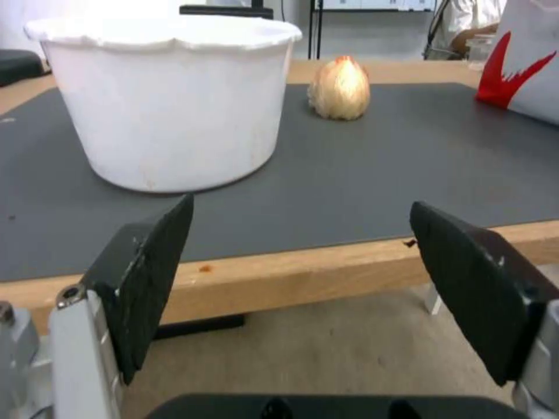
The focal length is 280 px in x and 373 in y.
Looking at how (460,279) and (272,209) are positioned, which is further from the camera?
(272,209)

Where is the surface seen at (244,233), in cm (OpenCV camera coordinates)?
(-2.6, 1.3, 21.8)

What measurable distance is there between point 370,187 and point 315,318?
0.984 meters

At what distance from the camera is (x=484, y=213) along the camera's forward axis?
25.1 cm

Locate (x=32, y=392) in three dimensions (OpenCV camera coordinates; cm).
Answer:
(-6.7, 3.7, 7.6)

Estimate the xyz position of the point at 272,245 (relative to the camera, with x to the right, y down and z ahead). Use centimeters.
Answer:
(-0.4, 2.0, 21.0)

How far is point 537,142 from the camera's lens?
37.7 centimetres

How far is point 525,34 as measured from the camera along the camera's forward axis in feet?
1.364

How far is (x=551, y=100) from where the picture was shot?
15.74 inches

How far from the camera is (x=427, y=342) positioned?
3.687ft

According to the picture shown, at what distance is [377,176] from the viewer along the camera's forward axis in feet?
0.953

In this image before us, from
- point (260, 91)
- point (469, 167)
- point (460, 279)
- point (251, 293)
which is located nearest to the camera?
point (460, 279)

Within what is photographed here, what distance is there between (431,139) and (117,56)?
35.9 cm

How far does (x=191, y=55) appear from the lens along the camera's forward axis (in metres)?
0.190

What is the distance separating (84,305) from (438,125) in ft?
1.487

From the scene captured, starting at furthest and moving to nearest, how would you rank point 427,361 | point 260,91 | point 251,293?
point 427,361 → point 260,91 → point 251,293

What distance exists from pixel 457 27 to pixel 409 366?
171.4 centimetres

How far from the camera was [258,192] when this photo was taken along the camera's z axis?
259 mm

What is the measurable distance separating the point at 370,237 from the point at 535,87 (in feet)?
1.296

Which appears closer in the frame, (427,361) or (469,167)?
(469,167)

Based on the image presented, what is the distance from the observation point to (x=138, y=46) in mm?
179

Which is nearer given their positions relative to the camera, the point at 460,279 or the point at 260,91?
the point at 460,279
